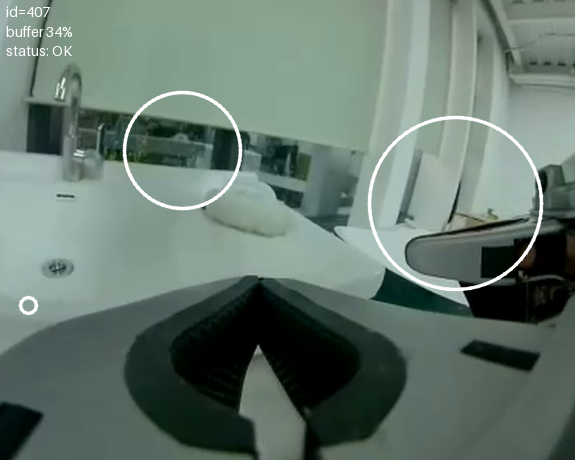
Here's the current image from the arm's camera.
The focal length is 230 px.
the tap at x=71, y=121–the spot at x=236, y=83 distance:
56.6 centimetres
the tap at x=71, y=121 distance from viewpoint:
32.8 centimetres
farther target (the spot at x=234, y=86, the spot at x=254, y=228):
the spot at x=234, y=86
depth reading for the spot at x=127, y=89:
51.8 centimetres
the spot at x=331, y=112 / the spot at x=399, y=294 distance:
82.1 centimetres
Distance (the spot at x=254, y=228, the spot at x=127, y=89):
60.8 centimetres
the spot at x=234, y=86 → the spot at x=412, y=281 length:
83.7 centimetres
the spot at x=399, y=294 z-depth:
64.7 centimetres
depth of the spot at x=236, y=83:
69.9 centimetres
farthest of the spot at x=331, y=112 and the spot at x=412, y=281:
the spot at x=331, y=112
